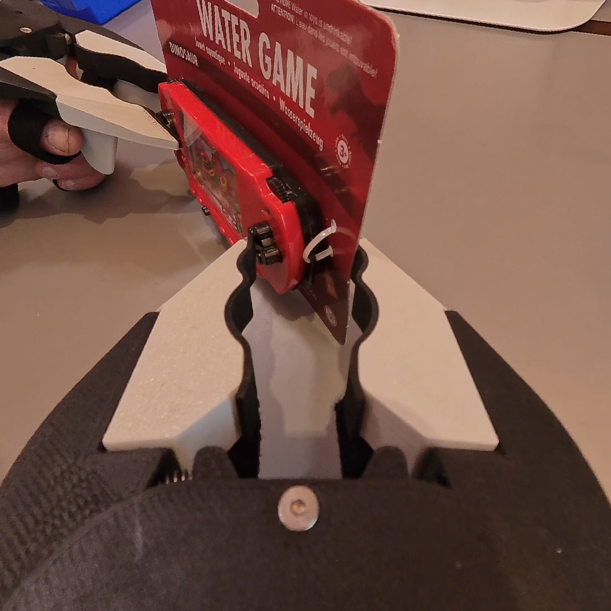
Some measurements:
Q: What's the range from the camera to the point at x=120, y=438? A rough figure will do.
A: 0.06 meters.
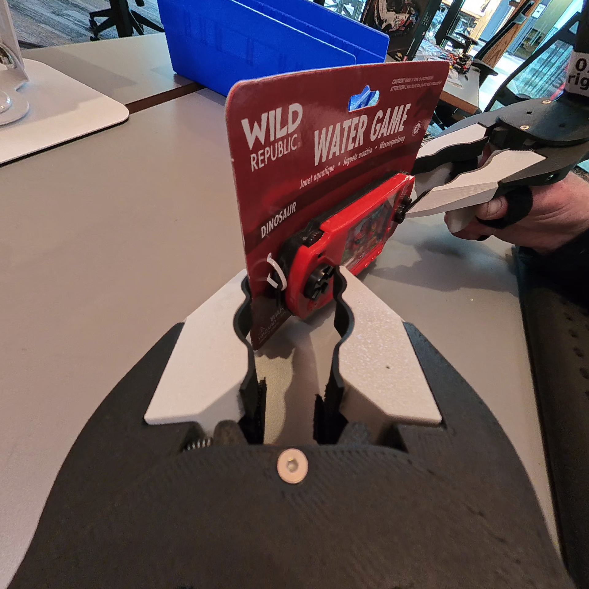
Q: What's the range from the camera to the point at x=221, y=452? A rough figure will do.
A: 0.05 meters.
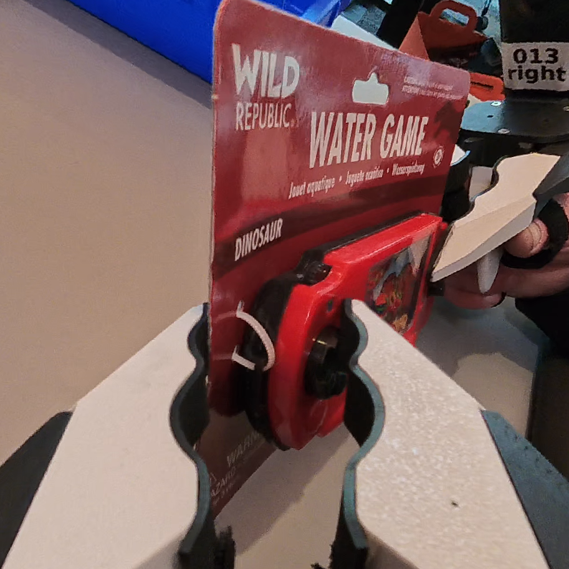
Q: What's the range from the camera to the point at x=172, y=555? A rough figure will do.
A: 0.06 meters.
